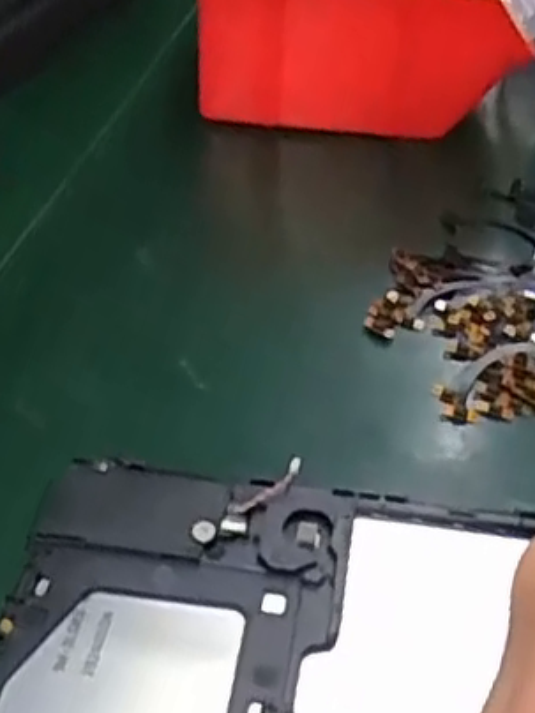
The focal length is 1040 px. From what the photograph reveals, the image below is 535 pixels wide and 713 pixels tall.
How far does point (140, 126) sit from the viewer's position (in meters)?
0.38

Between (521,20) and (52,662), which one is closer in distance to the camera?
(52,662)

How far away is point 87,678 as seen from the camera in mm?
206

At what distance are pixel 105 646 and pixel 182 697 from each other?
0.064 ft

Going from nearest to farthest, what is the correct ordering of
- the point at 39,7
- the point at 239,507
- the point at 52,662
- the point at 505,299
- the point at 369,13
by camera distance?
the point at 52,662 < the point at 239,507 < the point at 505,299 < the point at 369,13 < the point at 39,7

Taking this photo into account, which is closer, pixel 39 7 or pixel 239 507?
pixel 239 507

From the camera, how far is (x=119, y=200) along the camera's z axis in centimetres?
35.7

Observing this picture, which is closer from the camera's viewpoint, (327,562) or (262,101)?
(327,562)

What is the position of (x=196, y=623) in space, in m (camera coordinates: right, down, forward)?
(-0.014, 0.053, 0.215)

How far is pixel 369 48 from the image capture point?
37.9 cm

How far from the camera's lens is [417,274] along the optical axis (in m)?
0.34

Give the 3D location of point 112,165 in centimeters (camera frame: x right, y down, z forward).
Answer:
(-5.5, -6.8, 36.4)

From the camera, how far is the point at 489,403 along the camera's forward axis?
0.30m

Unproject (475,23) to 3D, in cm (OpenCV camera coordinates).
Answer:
(7.6, -12.1, 36.6)

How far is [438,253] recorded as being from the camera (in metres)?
0.35

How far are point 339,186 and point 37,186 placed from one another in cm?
11.6

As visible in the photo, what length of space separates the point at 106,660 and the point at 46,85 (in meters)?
0.29

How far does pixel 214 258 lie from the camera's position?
36.1 cm

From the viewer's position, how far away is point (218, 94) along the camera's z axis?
399mm

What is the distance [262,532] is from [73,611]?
0.04 m

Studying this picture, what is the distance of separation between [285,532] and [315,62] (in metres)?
0.22

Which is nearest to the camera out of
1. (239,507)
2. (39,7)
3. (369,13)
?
(239,507)

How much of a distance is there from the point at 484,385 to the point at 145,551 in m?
0.12
